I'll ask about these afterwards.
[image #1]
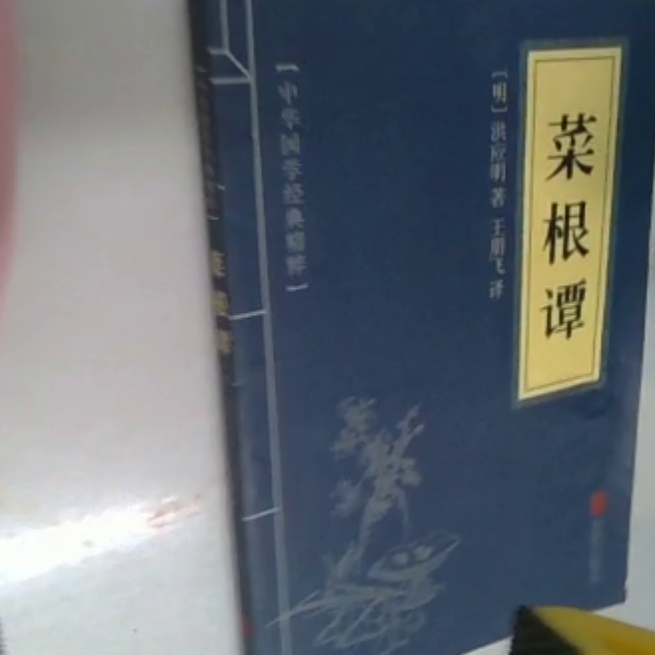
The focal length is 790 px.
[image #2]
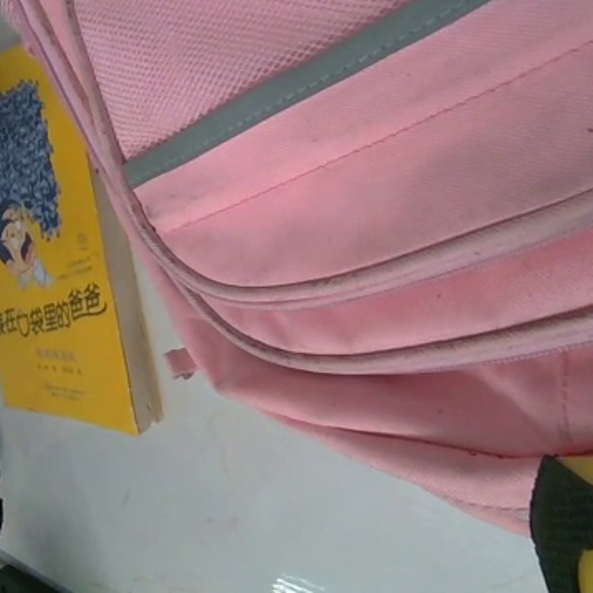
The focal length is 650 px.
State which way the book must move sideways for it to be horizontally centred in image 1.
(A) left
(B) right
A
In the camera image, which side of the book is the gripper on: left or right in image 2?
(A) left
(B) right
B
